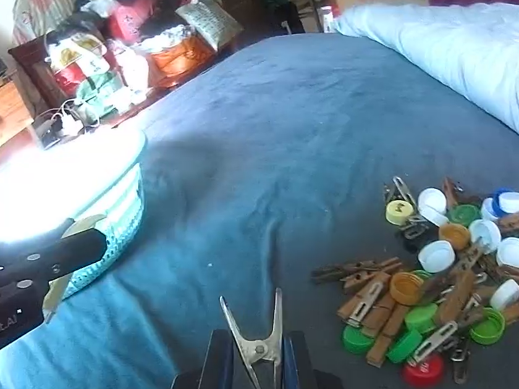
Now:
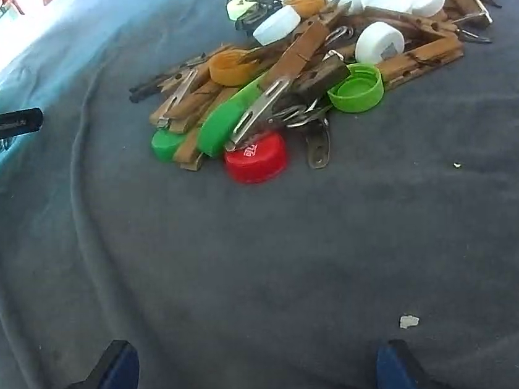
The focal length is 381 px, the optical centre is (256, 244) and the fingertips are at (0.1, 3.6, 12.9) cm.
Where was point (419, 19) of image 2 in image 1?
out of view
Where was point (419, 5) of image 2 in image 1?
out of view
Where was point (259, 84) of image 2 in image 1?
[433, 319]
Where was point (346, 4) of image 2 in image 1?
[485, 245]
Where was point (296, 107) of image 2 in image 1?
[456, 341]
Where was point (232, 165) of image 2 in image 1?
[408, 373]
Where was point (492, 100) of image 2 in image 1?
out of view
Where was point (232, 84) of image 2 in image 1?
[405, 304]
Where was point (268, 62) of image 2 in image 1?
[433, 293]
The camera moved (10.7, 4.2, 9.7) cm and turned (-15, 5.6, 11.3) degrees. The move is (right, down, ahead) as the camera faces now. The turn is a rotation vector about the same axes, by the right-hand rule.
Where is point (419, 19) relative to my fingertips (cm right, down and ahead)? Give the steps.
In image 1: out of view, so can't triangulate
Depth ≈ 18.0 cm
Right of the camera ≈ 9.5 cm
Down from the camera ≈ -13.2 cm
Offset = (right, down, depth) - fingertips = (9.5, -13.2, 18.0) - (0.1, 3.6, 12.9) = (9.4, -16.8, 5.1) cm
Is that point where the fingertips would close? no
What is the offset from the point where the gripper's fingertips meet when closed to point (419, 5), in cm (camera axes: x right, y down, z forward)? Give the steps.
In image 1: out of view, so can't triangulate
Depth ≈ 18.5 cm
Right of the camera ≈ 10.1 cm
Down from the camera ≈ -14.7 cm
Offset = (right, down, depth) - fingertips = (10.1, -14.7, 18.5) - (0.1, 3.6, 12.9) = (10.0, -18.3, 5.6) cm
Is that point where the fingertips would close? no
